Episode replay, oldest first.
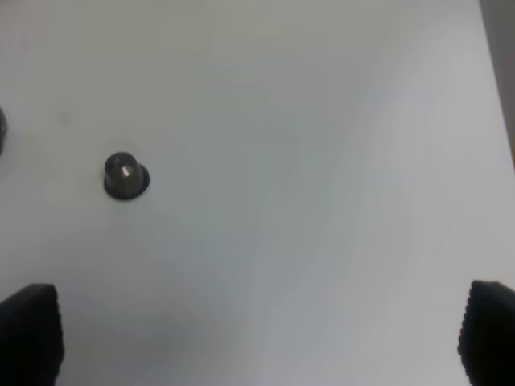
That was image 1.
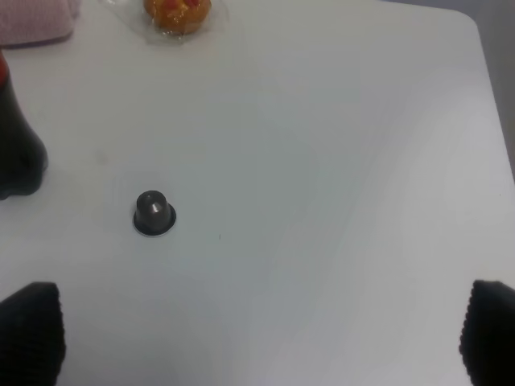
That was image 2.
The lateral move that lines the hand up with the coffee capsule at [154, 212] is 7.9 cm to the left.
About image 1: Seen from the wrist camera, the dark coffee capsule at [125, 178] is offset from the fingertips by 9.6 cm to the left.
